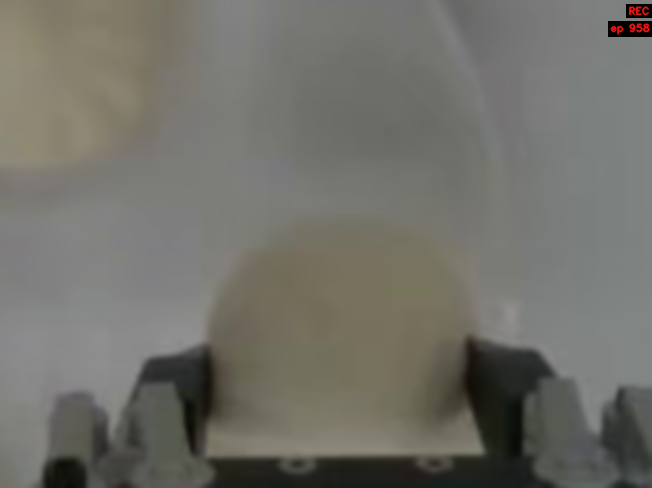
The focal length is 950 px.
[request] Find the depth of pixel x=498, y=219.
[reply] About 28.4 cm.
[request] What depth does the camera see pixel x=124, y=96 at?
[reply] About 25.9 cm.
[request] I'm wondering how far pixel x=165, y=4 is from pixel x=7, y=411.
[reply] About 12.0 cm.
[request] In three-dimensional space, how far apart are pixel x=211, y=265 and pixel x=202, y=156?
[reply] About 3.2 cm.
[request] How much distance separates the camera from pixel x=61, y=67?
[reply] About 25.2 cm.
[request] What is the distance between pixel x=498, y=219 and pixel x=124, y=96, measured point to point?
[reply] About 11.5 cm.
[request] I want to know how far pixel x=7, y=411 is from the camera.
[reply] About 26.1 cm.
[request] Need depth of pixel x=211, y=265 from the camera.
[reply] About 27.4 cm.
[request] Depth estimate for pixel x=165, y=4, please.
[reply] About 25.6 cm.
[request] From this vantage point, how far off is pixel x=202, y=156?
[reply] About 26.8 cm.
